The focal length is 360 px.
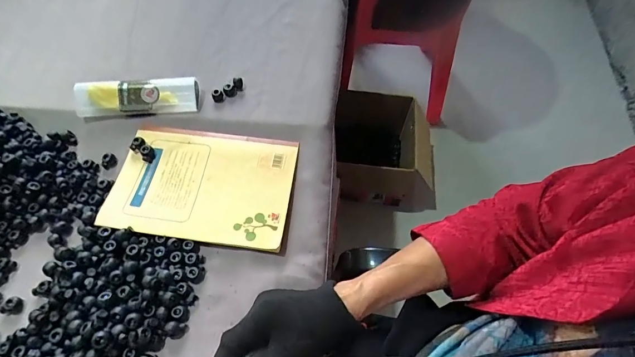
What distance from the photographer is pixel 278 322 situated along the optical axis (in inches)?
11.70

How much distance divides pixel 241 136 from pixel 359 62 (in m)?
0.992

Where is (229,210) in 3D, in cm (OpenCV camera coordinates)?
(-10.1, 3.7, 41.2)

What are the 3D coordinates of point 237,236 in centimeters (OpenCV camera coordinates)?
(-8.8, 6.4, 39.4)

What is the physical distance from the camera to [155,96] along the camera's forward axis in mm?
467

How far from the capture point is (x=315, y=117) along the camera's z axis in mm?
477

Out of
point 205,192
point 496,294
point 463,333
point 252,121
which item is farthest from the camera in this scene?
point 252,121

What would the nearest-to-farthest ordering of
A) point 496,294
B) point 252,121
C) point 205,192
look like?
point 496,294 < point 205,192 < point 252,121

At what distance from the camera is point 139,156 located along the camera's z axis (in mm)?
447

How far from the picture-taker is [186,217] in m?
0.406

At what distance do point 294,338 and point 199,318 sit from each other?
0.403ft

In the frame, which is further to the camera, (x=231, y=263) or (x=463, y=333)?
(x=231, y=263)

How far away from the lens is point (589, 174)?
31.2 cm

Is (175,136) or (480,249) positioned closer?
(480,249)

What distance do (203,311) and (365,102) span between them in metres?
0.763

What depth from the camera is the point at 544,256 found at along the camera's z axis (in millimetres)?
314

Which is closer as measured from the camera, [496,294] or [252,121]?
[496,294]

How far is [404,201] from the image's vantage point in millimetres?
983

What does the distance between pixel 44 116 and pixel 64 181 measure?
0.117m

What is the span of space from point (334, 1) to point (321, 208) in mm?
367

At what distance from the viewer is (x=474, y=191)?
1.465 m

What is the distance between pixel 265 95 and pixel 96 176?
9.28 inches

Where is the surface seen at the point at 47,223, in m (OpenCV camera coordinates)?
(-0.310, 0.051, 0.410)
